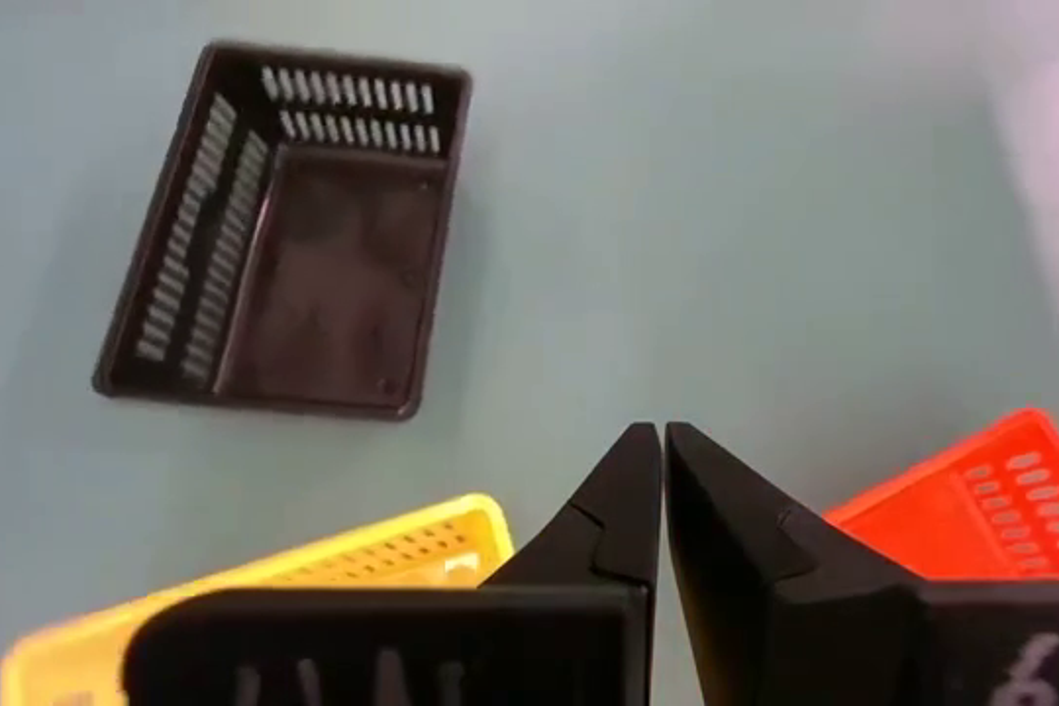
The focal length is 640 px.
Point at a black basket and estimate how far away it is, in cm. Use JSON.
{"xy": [275, 306], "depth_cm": 28.1}
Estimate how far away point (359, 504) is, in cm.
25.8
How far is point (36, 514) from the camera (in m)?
0.245
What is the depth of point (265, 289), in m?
0.283
